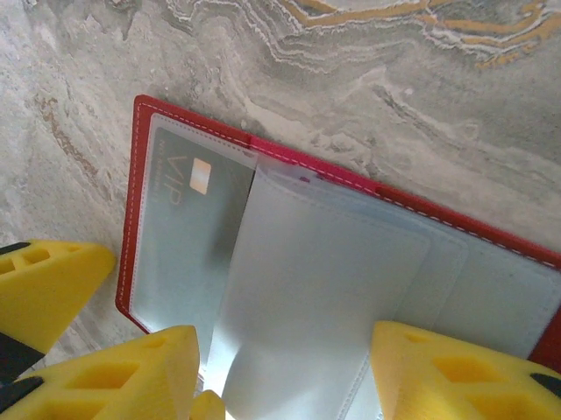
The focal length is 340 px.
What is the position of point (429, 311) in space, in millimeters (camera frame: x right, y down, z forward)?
(36, 25, 84)

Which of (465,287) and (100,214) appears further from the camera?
(100,214)

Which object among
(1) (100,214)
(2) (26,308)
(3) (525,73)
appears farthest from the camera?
(1) (100,214)

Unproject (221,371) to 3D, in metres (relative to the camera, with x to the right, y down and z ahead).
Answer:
(-0.021, 0.056, 0.119)

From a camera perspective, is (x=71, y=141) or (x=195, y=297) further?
(x=71, y=141)

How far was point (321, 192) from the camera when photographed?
90mm

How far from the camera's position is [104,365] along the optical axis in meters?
0.07

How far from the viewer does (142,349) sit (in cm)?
7.6

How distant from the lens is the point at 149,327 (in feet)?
0.50

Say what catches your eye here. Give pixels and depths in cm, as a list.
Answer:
- frosted leaf (307, 280): 9.3 cm

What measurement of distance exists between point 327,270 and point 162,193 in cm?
7.4

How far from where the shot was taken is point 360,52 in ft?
0.29

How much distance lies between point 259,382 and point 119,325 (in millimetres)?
113

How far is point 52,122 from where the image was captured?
7.46 inches

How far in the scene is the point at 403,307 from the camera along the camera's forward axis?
0.09 meters

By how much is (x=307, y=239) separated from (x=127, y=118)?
106 millimetres

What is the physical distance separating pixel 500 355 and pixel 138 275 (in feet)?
0.44

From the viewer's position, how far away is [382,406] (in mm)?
87
